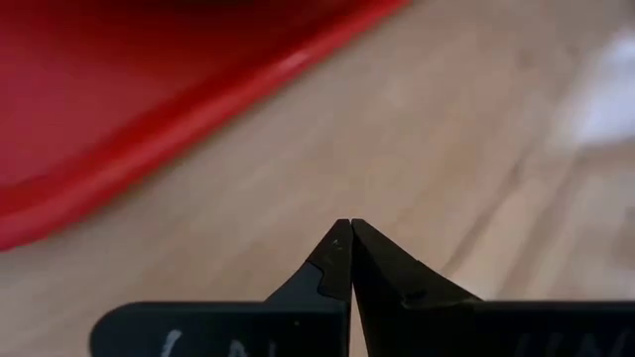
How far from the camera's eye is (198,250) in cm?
13.6

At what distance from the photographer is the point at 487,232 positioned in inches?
8.65

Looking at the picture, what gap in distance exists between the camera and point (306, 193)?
0.161 metres

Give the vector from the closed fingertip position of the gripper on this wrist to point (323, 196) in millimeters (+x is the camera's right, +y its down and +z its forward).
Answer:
(-8, -11, 56)

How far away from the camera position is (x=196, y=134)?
0.125 metres

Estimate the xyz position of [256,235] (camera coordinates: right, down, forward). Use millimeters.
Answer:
(-29, 25, 147)

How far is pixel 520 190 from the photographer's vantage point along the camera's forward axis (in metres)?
0.242

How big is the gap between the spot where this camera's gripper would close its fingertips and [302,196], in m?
0.055

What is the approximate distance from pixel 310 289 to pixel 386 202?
0.420 ft

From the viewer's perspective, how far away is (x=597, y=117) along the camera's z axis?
31.2cm

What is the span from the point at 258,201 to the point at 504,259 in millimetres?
182

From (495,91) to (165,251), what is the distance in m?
0.245

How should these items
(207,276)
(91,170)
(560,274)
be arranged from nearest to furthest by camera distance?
1. (91,170)
2. (207,276)
3. (560,274)

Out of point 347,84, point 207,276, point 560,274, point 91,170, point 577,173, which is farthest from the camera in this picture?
point 577,173

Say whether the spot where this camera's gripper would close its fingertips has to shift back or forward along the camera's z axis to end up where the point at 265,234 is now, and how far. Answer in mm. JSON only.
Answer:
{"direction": "forward", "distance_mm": 40}

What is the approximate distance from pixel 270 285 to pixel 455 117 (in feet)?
0.534

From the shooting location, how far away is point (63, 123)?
0.119 meters

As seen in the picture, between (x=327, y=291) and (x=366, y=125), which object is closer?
(x=327, y=291)

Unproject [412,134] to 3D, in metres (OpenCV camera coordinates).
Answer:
(0.057, -0.029, 0.198)

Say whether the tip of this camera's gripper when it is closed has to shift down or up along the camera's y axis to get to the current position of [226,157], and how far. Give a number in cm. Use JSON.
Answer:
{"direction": "up", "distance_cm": 3.0}

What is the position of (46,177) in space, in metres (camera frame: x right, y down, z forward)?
(-0.098, -0.002, 0.114)

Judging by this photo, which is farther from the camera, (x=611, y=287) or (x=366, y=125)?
(x=611, y=287)

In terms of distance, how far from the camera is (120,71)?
129 mm

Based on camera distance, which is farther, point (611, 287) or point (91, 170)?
point (611, 287)

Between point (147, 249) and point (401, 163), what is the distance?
5.47 inches

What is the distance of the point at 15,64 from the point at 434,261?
21.6cm

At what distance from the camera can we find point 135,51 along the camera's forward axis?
0.132 meters
